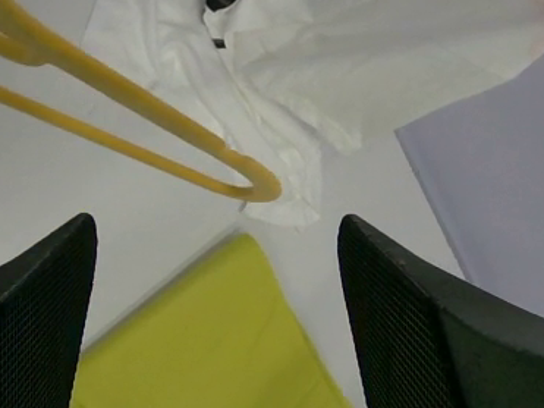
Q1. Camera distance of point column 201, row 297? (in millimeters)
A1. Depth: 562 millimeters.

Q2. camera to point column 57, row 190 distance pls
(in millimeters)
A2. 494 millimeters from the camera.

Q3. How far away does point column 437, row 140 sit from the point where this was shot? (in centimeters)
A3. 77.9 centimeters or so.

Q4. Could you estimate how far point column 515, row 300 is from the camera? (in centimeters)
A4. Looks like 88.2 centimeters.

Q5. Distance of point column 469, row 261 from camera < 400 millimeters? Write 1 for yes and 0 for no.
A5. 0

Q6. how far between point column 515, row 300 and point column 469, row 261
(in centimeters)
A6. Somewhere around 8.4 centimeters.

